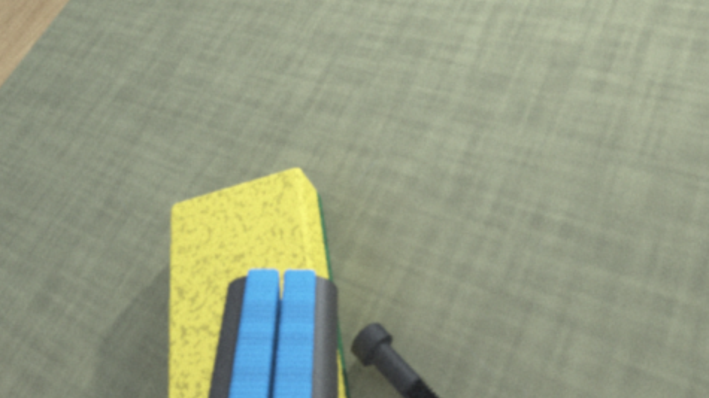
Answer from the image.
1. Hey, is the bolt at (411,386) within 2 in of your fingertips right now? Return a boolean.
false
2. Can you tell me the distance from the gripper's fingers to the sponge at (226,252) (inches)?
5.2 in
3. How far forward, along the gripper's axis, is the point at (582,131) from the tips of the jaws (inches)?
5.0 in
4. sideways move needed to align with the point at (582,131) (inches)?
right 4.6 in
